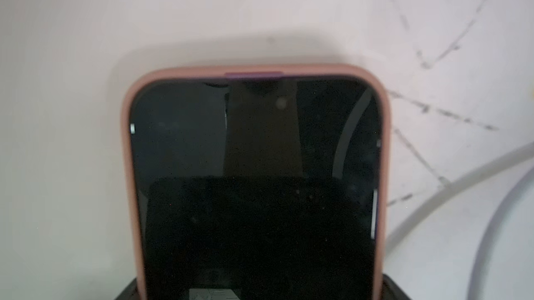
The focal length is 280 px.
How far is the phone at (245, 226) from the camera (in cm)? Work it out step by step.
Actual size ≈ 7.3 cm
Opposite edges: (132, 226), (384, 226)
Size in pixels = 384 − 132 = 252 px
Depth = focal length × actual size ÷ size in pixels = 280 × 7.3 ÷ 252 = 8.1 cm
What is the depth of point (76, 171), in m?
0.086
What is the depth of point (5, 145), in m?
0.083
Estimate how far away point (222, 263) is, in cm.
8.3
